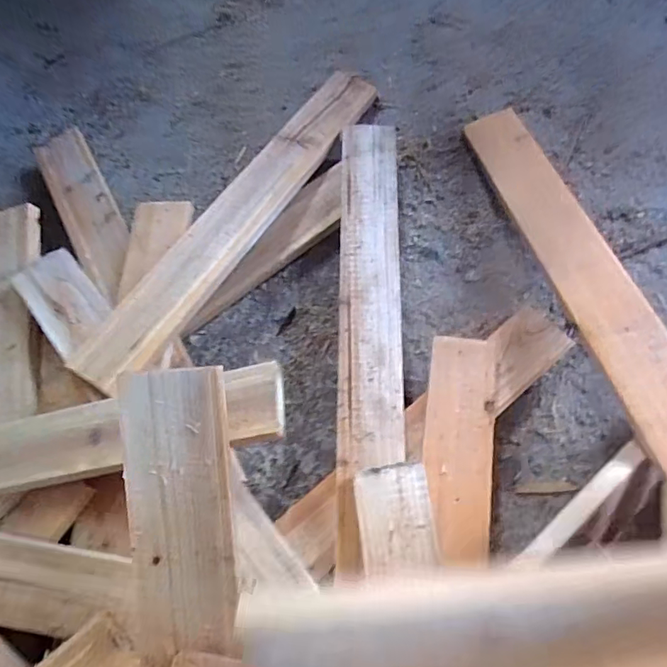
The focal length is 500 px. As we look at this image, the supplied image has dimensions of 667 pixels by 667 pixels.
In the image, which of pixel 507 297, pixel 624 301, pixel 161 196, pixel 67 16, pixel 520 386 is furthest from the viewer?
pixel 67 16

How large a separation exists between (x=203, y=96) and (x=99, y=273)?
28.2 cm

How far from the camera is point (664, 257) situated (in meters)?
0.545

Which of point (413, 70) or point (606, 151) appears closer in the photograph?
point (606, 151)

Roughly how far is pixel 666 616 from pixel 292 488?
33.5cm

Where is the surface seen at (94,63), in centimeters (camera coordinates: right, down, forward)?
(-32.6, -36.8, 68.6)

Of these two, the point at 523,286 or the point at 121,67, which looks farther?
the point at 121,67

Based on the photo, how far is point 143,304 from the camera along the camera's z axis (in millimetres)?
487

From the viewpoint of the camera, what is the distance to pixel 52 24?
2.272ft

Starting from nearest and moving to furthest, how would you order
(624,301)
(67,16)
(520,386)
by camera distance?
(624,301) → (520,386) → (67,16)

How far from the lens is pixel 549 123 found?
0.618 m

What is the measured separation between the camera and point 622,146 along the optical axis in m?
0.596

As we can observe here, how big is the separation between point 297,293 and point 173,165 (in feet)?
0.785

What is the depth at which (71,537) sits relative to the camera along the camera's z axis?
447mm

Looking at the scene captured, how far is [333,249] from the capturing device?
0.579 meters

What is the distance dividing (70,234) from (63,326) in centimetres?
15.1

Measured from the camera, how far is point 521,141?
581mm

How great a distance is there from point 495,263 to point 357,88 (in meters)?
0.281

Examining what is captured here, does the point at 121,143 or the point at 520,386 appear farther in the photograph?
the point at 121,143

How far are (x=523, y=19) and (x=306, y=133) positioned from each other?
34.2cm

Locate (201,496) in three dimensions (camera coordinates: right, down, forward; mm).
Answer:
(-80, 99, 304)

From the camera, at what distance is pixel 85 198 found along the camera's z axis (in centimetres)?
59.3

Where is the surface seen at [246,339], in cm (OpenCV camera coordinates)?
(-9.7, 0.7, 55.8)
